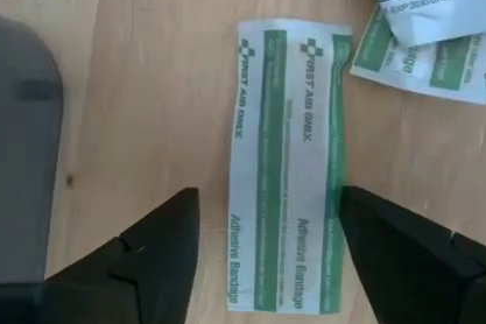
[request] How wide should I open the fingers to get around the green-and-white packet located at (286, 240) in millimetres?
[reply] 32
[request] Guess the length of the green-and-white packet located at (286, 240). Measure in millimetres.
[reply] 85
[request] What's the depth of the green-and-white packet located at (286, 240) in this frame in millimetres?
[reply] 110
